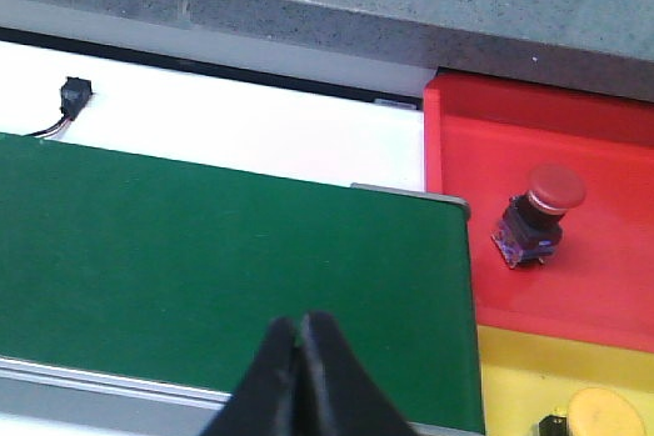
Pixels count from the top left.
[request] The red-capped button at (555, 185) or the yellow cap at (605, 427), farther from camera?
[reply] the red-capped button
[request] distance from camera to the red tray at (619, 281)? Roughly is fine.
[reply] 17 inches
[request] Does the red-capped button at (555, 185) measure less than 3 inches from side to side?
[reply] yes
